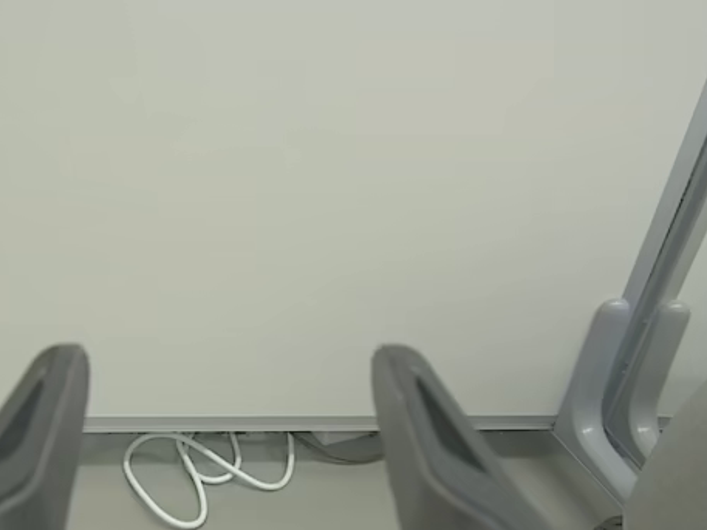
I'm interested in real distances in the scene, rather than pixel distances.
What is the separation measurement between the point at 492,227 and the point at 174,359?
0.356 m

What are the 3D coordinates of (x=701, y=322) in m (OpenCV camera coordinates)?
(0.411, 0.071, 0.940)

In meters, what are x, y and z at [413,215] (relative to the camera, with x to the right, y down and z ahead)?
(0.060, -0.048, 0.767)

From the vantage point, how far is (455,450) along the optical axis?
3.23 inches

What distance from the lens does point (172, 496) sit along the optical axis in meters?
0.784

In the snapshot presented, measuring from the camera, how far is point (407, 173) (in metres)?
0.746

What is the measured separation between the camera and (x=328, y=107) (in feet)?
2.281

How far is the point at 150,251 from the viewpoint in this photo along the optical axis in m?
0.704

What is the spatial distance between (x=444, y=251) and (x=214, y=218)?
0.796 feet

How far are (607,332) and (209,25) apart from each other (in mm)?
562

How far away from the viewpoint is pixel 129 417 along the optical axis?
77.7 centimetres

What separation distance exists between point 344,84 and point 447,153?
0.419ft

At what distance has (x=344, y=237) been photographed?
756 millimetres

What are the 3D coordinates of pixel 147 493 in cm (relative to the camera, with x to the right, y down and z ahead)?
(-22.1, 24.9, 77.8)

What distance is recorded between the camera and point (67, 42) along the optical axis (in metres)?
0.607

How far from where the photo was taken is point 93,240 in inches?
26.95

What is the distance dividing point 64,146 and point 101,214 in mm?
71

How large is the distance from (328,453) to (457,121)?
0.420 metres
